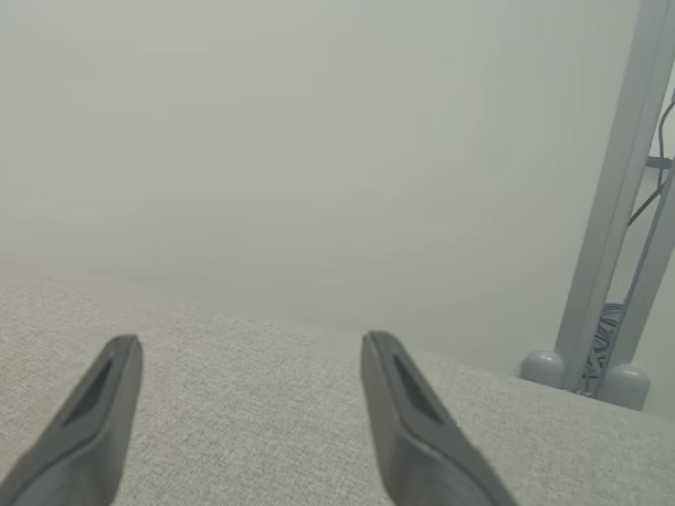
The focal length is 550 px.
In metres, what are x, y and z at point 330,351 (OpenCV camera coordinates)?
(-0.005, 0.060, 0.335)

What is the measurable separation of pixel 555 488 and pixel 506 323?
38.2 cm

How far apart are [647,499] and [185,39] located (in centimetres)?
59.4

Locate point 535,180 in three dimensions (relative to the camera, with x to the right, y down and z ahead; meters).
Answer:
(0.182, -0.068, 0.553)

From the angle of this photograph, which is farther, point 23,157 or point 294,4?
point 23,157

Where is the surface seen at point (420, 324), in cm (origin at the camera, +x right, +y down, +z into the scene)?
(9.0, 8.1, 64.1)

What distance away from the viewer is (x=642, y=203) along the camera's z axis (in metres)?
0.538

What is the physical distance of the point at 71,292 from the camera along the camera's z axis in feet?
1.288

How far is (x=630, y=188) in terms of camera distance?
536mm

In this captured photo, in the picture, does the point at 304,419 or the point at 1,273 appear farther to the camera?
the point at 1,273

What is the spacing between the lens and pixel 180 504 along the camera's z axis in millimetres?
202

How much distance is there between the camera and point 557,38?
50.7cm

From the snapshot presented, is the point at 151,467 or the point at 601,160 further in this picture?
the point at 601,160

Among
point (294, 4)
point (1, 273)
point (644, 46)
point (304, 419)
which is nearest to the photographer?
point (304, 419)

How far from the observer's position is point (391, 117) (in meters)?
0.574

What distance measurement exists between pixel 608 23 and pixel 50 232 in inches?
29.59

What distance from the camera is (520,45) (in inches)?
20.38

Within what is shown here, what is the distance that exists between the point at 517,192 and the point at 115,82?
19.37 inches

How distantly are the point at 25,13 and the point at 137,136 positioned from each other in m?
0.230

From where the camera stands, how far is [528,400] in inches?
12.35

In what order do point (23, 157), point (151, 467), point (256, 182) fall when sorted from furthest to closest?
point (23, 157)
point (256, 182)
point (151, 467)

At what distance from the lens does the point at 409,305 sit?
63.7cm

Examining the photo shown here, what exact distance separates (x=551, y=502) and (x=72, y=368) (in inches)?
9.32
